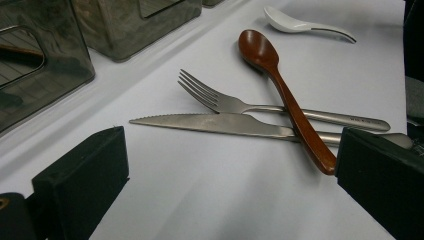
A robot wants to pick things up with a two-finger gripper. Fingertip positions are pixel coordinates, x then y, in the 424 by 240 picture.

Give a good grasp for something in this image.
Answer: [[253, 85], [301, 102]]

